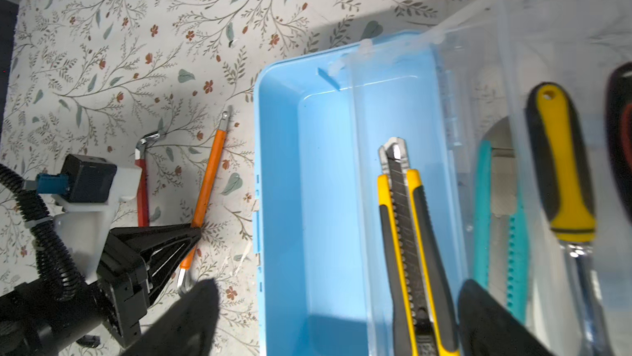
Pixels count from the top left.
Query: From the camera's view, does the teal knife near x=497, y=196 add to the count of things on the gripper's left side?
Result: no
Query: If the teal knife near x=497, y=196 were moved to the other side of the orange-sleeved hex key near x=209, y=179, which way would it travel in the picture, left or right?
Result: left
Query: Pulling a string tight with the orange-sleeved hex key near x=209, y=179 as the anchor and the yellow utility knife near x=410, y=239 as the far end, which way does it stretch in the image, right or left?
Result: right
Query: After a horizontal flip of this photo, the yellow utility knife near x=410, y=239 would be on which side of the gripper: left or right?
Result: left
